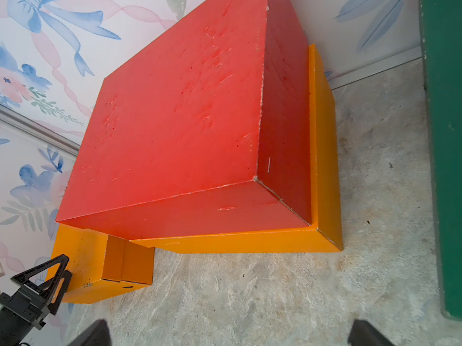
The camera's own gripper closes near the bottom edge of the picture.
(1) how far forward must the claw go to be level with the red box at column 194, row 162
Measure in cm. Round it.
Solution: 14 cm.
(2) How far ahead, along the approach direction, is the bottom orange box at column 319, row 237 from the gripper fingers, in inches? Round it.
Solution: 7 in.
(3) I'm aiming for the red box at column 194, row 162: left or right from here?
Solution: Left.
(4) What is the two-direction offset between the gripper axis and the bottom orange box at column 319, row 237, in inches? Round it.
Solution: Right by 4 in, then down by 3 in.
